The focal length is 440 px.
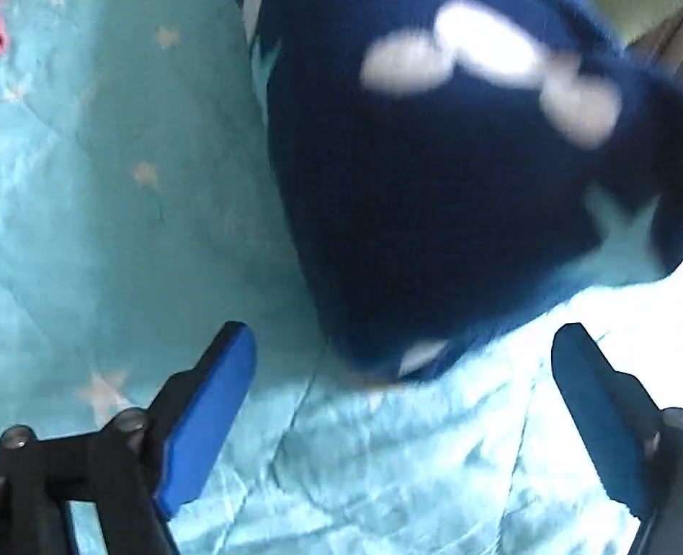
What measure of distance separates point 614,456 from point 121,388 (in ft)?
0.540

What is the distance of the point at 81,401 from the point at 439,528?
148mm

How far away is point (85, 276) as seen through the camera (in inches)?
7.16

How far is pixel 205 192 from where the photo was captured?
22.4 cm

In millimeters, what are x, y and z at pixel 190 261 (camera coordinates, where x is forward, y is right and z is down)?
(199, -71, -6)

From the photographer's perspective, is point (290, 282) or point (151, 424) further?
point (290, 282)

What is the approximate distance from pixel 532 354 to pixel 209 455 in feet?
0.551

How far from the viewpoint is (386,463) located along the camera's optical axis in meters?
0.167

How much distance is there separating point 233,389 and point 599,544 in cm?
18.1

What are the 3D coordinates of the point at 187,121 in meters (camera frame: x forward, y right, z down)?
(0.247, -0.096, -0.091)

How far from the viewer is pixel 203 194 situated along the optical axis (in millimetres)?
223

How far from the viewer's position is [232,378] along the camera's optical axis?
106 millimetres

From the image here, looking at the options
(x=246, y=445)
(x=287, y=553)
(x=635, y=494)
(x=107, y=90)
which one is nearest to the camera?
(x=635, y=494)

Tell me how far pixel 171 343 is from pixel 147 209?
0.253ft

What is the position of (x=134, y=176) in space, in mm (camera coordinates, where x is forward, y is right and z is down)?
(221, -116, -51)

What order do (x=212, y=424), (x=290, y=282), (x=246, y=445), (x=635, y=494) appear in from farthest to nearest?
(x=290, y=282), (x=246, y=445), (x=212, y=424), (x=635, y=494)

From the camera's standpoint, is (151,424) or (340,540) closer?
(151,424)

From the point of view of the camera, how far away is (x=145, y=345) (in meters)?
0.170

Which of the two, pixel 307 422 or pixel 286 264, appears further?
pixel 286 264

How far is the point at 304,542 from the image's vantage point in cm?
14.6

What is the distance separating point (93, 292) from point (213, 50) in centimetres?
20.0

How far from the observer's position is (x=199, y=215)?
21.5cm

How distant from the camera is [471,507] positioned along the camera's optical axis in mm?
161
